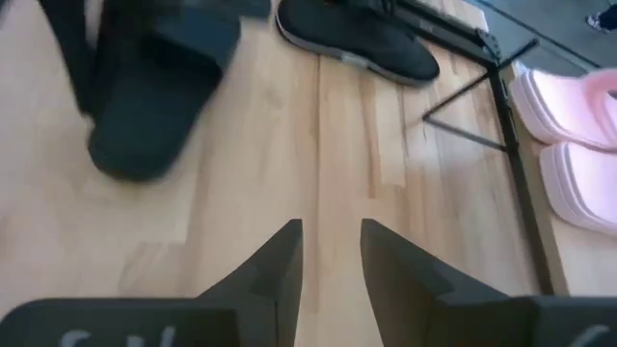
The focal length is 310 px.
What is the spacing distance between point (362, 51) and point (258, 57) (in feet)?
0.51

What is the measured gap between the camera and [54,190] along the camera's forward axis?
10.38 inches

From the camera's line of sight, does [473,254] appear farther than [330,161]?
Yes

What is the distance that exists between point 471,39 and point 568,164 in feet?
1.44

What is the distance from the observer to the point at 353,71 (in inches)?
18.56

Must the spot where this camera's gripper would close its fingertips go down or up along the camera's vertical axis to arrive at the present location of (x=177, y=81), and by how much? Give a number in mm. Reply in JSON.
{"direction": "up", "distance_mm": 112}

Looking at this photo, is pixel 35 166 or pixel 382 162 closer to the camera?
pixel 35 166

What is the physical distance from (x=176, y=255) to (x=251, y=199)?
0.09 m

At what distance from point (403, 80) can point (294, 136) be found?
0.752ft

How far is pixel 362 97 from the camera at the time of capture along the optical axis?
18.04 inches

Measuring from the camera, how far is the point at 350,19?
1.525 feet

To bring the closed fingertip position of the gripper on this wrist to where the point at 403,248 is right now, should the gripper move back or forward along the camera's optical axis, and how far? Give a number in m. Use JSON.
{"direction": "back", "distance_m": 0.027}

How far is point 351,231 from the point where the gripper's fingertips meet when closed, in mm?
270

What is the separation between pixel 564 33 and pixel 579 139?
3723 millimetres

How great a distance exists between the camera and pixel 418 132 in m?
0.48

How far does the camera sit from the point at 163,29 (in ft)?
0.94

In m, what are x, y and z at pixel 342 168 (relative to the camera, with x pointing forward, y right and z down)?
(0.399, 0.046, -0.008)

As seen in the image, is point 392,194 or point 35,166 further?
point 392,194

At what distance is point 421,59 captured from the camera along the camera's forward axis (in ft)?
1.66

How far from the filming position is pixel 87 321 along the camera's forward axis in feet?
0.12

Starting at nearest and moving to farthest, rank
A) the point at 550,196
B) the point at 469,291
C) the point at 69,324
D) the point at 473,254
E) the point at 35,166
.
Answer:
the point at 69,324, the point at 469,291, the point at 35,166, the point at 550,196, the point at 473,254

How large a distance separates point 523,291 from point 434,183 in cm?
20.6

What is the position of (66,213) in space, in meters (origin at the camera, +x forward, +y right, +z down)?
(0.261, -0.202, 0.032)

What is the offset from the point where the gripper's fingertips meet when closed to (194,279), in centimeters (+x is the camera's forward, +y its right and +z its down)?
(17.5, -11.2, 7.6)

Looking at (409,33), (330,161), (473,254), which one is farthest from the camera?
(409,33)

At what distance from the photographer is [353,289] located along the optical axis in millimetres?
347

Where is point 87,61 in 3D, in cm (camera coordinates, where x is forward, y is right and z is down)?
(16.9, -11.9, -6.2)
